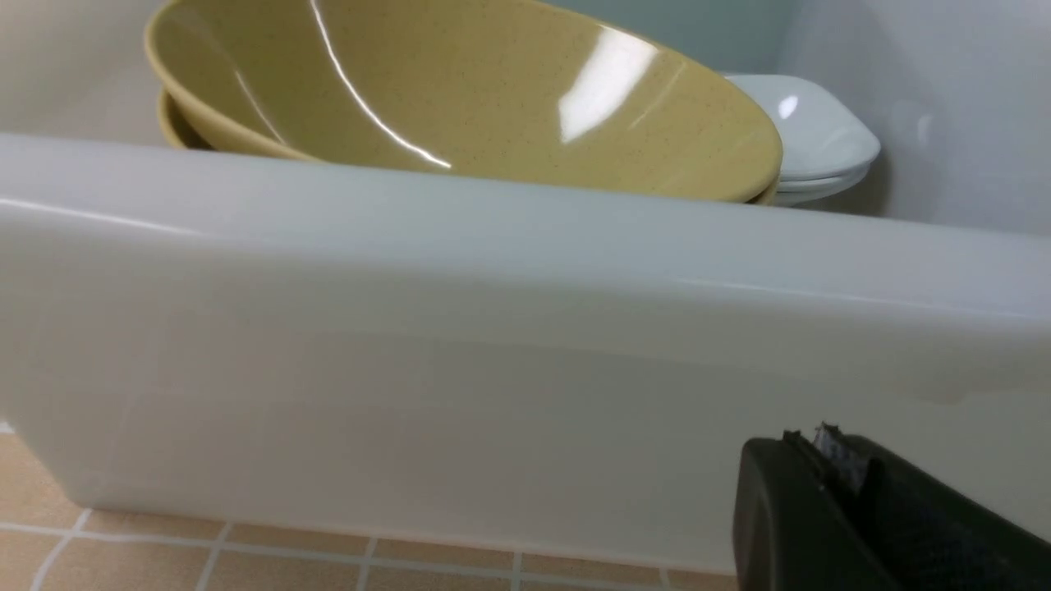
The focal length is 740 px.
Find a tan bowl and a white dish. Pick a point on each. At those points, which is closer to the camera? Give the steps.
Tan bowl: pixel (494, 89), depth ≈ 34.7 cm
White dish: pixel (830, 142), depth ≈ 40.1 cm
Comparison: 34.7 < 40.1
Closer to the camera: tan bowl
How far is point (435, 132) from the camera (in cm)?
33.7
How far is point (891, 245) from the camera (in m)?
0.14
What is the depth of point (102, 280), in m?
0.15
